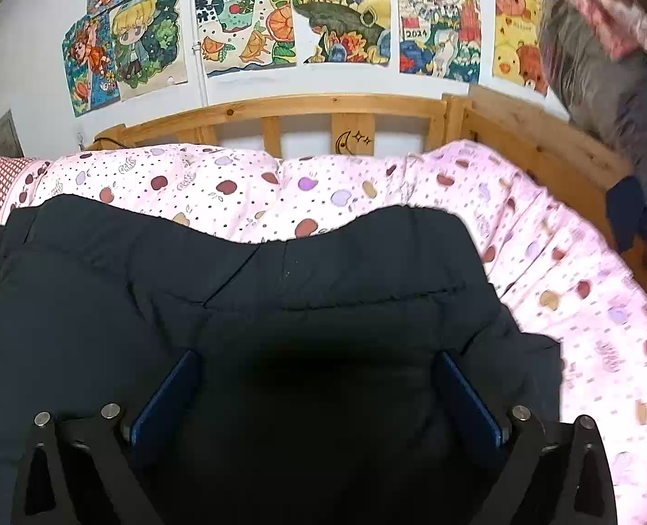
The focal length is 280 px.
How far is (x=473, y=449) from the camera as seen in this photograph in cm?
6.2

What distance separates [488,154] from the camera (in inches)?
12.48

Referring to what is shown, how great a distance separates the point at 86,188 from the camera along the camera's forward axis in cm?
24.0

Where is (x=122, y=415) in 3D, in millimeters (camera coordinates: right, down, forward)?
(-57, 44, 57)

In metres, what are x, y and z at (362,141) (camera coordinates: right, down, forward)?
(0.109, -0.333, 0.725)

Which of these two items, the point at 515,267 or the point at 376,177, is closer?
the point at 515,267

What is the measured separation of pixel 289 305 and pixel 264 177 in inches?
7.14

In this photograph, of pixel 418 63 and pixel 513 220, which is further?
pixel 418 63

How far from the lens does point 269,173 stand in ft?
0.92

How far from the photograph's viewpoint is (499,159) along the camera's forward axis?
1.038 feet

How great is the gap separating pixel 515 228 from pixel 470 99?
617mm

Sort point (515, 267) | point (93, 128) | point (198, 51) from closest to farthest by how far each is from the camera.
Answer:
point (515, 267), point (198, 51), point (93, 128)

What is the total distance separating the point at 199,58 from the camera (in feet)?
1.91

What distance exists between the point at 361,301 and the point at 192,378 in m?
0.08

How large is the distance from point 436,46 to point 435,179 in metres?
0.64

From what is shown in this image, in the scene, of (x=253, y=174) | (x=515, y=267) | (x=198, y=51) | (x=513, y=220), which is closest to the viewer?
(x=515, y=267)

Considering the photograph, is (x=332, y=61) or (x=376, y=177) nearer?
(x=376, y=177)

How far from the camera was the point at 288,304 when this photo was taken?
0.434ft

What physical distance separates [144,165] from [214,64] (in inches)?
21.83

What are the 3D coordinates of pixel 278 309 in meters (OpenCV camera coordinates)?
(-0.021, 0.022, 0.131)

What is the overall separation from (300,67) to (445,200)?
0.63 meters

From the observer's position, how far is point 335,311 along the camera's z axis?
131mm

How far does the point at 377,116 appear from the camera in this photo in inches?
27.31
